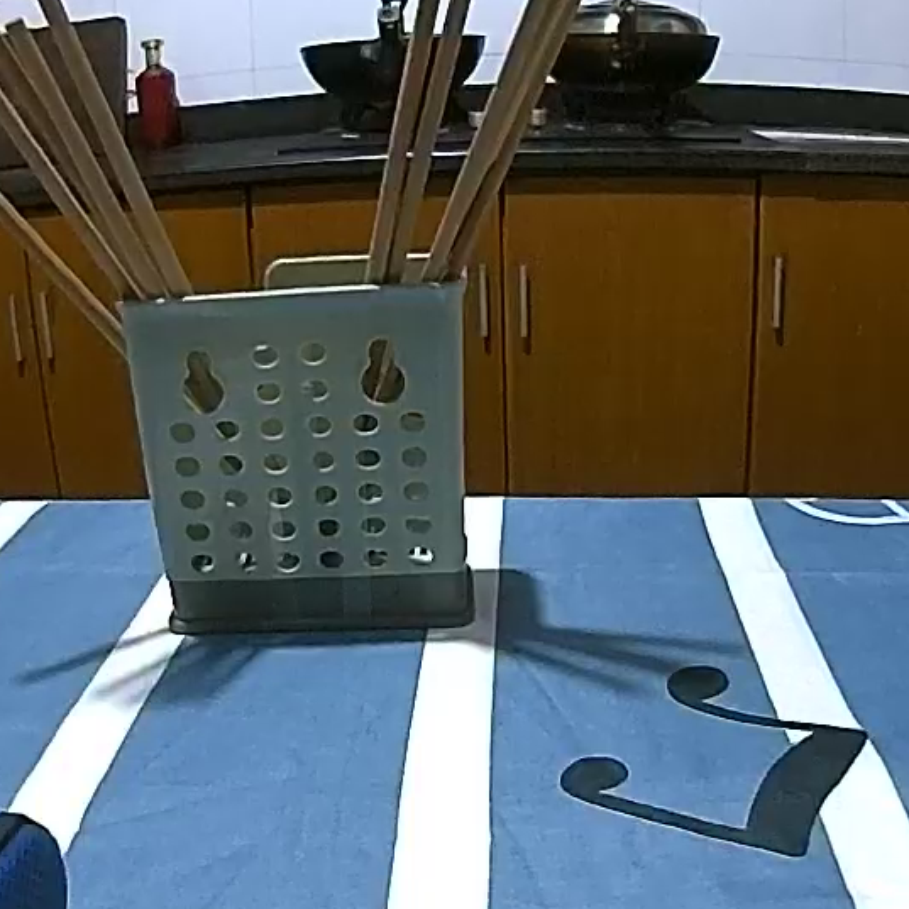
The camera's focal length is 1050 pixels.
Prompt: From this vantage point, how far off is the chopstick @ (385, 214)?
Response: From where the picture was taken, the chopstick @ (385, 214) is about 14.3 in away.

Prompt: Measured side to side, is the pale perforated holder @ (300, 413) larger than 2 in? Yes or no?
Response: yes

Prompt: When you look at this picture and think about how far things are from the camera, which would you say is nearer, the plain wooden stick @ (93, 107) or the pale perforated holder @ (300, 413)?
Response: Of the plain wooden stick @ (93, 107) and the pale perforated holder @ (300, 413), nearest the camera position is the plain wooden stick.

